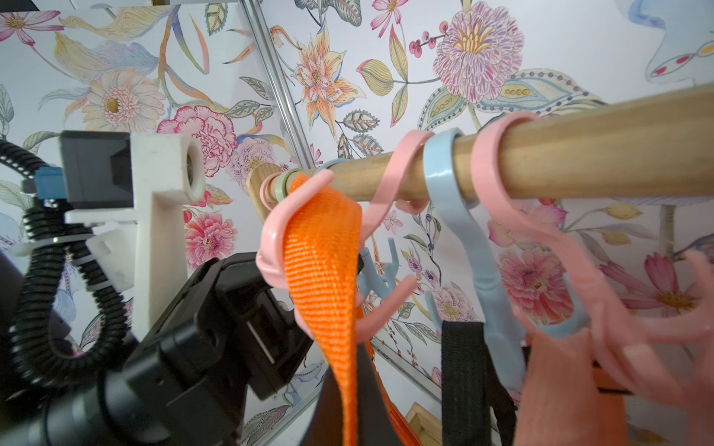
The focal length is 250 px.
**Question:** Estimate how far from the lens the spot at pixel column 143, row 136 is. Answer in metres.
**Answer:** 0.099 m.

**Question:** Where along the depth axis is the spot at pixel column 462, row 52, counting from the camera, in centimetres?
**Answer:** 29.9 cm.

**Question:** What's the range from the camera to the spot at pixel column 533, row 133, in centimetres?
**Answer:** 8.3 cm.

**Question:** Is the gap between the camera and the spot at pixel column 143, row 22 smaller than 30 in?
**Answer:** Yes.

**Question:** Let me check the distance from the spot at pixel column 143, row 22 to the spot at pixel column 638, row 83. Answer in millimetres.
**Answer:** 774 mm.

